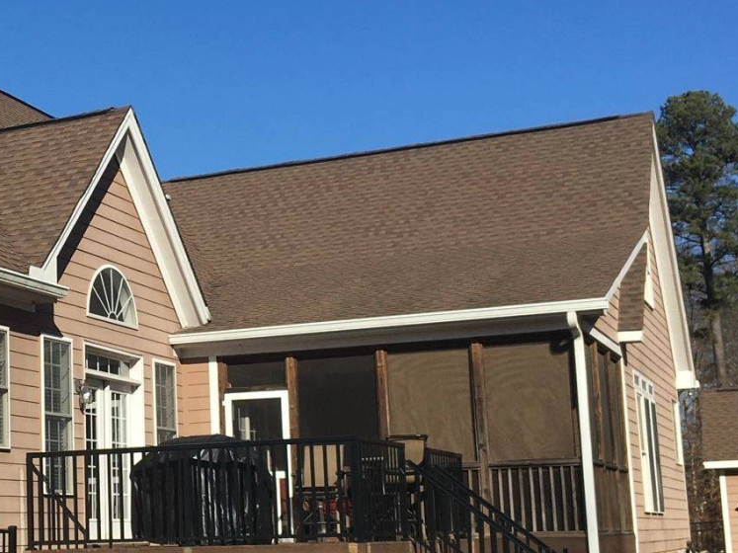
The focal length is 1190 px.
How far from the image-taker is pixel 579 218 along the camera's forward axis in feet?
54.0

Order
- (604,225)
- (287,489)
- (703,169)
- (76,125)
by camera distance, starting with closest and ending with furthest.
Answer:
(287,489)
(76,125)
(604,225)
(703,169)

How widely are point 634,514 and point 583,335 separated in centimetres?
352

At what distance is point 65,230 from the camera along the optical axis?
12.0 meters

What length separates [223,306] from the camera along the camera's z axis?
15.4 m

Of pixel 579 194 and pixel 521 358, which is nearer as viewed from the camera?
pixel 521 358

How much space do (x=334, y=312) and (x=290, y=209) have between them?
15.4 feet

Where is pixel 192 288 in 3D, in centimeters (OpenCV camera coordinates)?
(-216, 15, 1459)

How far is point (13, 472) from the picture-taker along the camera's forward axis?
1119 centimetres

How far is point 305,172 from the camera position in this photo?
19655 millimetres

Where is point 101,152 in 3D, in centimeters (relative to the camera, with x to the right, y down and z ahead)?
(-288, -133, 1285)

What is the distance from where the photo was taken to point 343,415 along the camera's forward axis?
1455 cm

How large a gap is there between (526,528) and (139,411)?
15.0 ft

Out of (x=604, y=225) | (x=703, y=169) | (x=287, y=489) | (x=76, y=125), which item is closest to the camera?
(x=287, y=489)

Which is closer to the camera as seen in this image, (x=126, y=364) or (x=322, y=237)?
(x=126, y=364)

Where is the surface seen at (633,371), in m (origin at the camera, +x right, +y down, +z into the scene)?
(3.79, 1.37, 17.13)

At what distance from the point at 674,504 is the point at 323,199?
7.67 meters

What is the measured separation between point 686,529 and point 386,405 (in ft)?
29.3

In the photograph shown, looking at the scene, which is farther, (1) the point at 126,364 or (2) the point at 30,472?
(1) the point at 126,364

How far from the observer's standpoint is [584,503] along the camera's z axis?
525 inches

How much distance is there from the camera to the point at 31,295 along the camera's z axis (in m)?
11.4

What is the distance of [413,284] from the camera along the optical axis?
15.0m

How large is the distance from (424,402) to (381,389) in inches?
20.9
